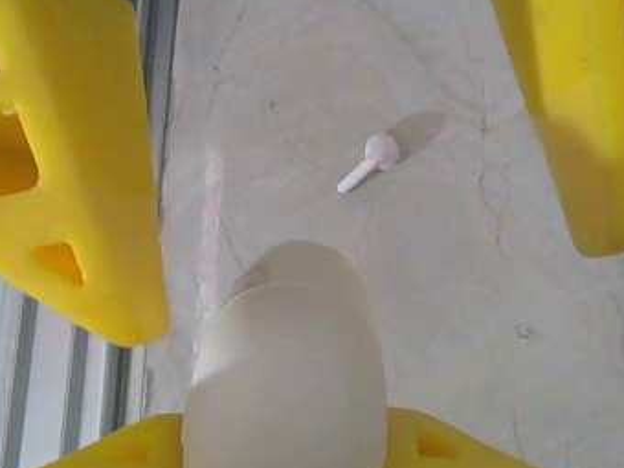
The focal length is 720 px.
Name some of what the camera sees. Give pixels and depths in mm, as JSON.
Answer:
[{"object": "tiny white stemmed earbud", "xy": [366, 166], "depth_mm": 324}]

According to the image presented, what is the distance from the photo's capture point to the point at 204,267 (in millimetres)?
331

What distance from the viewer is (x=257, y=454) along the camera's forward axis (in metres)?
0.068

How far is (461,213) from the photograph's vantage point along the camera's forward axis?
31.3cm

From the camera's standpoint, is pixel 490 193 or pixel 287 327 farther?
pixel 490 193

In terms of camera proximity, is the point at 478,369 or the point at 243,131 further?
the point at 243,131

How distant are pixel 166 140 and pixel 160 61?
4.5 centimetres

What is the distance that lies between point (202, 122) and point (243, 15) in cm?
6.0

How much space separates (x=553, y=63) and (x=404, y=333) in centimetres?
23.3

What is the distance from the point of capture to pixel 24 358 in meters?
0.338

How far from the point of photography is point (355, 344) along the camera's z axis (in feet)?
0.242

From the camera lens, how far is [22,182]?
0.084 meters

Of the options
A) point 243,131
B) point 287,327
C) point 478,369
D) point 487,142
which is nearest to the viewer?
point 287,327

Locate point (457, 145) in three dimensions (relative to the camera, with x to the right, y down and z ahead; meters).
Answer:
(0.064, -0.039, 0.321)

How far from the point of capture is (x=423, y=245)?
12.32 inches

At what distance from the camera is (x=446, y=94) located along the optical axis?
32.8cm

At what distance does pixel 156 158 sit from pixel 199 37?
0.221ft

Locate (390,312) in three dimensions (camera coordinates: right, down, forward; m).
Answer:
(0.032, 0.033, 0.309)
